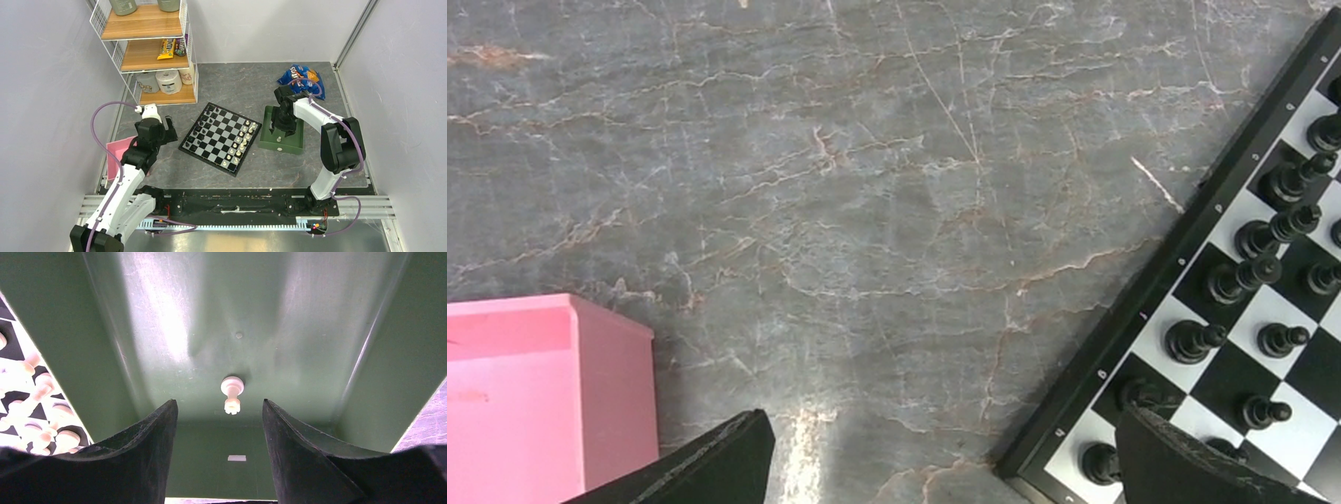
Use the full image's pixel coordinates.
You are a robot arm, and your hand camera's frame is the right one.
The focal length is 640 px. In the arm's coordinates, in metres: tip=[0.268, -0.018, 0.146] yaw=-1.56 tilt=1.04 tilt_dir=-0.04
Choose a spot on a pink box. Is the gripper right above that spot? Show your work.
Pink box: pixel (462, 418)
Going straight down, the gripper lands at: (922, 435)
Offset right in the picture ≈ -0.193 m
Offset up in the picture ≈ 0.007 m
Picture right, in the arm's axes = (cos(yaw), sin(yaw)) = (cos(-1.56), sin(-1.56)) = (0.011, -1.000)
Picture up, in the arm's axes = (-sin(yaw), cos(yaw)) = (1.000, 0.011)
Move = offset right * picture right + offset up * picture up = -0.193 * (0.011, -1.000) + 0.007 * (1.000, 0.011) = (0.005, 0.193) m
Target = tip + move = (0.268, -0.018) + (0.005, 0.193) = (0.273, 0.175) m
Length of the move = sqrt(0.005^2 + 0.193^2) = 0.193 m
Lined up (within 0.02 m)? 0.193 >= 0.02, so no
